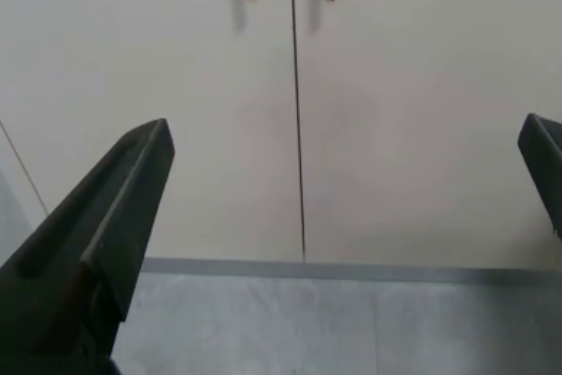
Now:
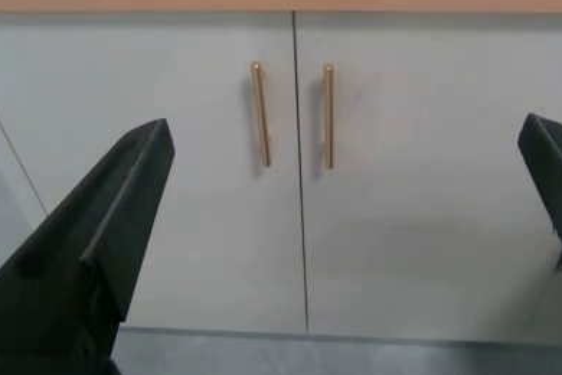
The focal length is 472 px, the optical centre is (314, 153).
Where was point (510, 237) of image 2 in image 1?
[550, 117]
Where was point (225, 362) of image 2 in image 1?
[209, 301]
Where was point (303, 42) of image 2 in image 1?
out of view
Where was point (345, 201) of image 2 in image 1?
[349, 63]
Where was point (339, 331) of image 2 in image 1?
[341, 257]
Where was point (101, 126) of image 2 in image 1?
out of view
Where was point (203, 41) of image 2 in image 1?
out of view
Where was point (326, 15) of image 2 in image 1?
out of view
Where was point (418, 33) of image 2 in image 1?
out of view
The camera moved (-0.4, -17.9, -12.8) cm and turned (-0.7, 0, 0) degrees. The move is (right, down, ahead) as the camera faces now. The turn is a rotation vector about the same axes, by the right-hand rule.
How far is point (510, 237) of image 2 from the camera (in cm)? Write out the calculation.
In image 1: (550, 117)
Lens distortion: small
Without the rotation = (550, 117) rotated by (0.7, 0, 0) degrees = (550, 111)
Disparity in y = 111 - 237 = -126 px
Pixels from centre = 111 - 153 = -42 px
Depth = (focal length · move down - pixels from centre · move ahead) / disparity = (472 · (-17.9) - (-42) · (-12.8)) / (-126) = (-8448.8 - 537.6) / (-126) = -8986.4 / (-126) = 71.3 cm
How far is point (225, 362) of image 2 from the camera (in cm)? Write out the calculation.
In image 1: (209, 301)
Lens distortion: small
Without the rotation = (209, 301) rotated by (0.7, 0, 0) degrees = (209, 295)
Disparity in y = 295 - 362 = -67 px
Pixels from centre = 295 - 153 = 142 px
Depth = (focal length · move down - pixels from centre · move ahead) / disparity = (472 · (-17.9) - 142 · (-12.8)) / (-67) = (-8448.8 - (-1817.6)) / (-67) = -6631.2 / (-67) = 99.0 cm
